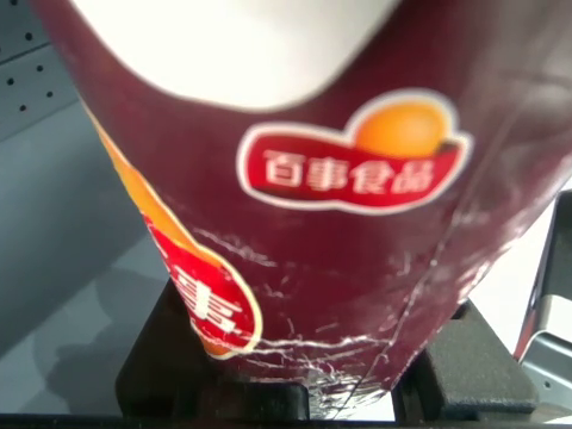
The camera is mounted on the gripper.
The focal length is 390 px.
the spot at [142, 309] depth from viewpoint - 22.8 centimetres
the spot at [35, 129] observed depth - 30.7 centimetres
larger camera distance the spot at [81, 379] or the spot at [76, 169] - the spot at [76, 169]
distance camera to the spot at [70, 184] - 27.7 centimetres
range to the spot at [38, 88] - 30.4 centimetres
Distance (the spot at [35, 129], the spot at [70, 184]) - 7.3 centimetres
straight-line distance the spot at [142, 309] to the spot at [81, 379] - 4.8 centimetres
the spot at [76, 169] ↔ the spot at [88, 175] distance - 1.1 centimetres
